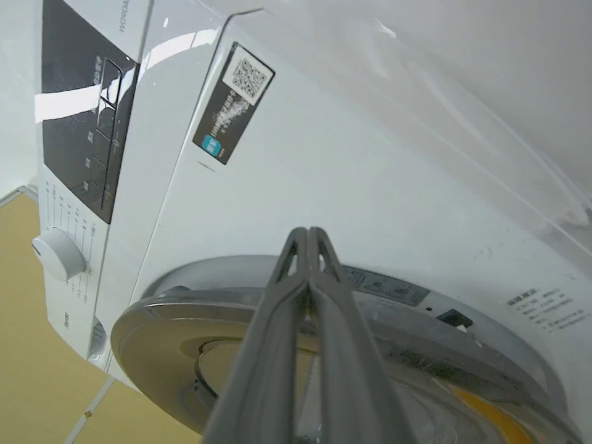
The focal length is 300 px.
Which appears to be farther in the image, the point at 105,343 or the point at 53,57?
the point at 105,343

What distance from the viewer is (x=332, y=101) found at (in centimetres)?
15.8

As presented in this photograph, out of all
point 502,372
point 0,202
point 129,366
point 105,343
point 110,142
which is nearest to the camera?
point 502,372

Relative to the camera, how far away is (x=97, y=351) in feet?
1.563

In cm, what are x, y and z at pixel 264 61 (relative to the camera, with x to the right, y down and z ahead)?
(-1.7, -8.7, 16.2)

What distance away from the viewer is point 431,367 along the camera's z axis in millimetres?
168

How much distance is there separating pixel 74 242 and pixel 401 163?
332 millimetres

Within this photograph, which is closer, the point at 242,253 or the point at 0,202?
the point at 242,253

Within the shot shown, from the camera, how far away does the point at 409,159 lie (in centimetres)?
16.0

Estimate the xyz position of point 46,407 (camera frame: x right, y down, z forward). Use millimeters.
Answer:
(-718, 536, 852)

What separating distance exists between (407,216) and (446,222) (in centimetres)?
2.2

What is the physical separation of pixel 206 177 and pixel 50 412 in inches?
42.35

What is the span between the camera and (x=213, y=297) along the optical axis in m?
0.220

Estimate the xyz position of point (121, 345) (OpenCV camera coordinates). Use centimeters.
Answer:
(-18.4, 13.0, 31.9)

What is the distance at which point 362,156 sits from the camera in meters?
0.166

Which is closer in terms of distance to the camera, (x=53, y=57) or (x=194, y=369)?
(x=53, y=57)

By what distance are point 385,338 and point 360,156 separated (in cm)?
10.3

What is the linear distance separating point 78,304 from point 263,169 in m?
0.369

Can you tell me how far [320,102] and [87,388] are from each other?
1.147 meters

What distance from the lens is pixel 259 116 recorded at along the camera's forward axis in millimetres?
176

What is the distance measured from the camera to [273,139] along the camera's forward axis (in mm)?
179

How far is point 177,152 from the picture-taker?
0.210m

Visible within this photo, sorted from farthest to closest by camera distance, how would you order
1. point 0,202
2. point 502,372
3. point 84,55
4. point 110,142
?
point 0,202 > point 110,142 > point 84,55 > point 502,372
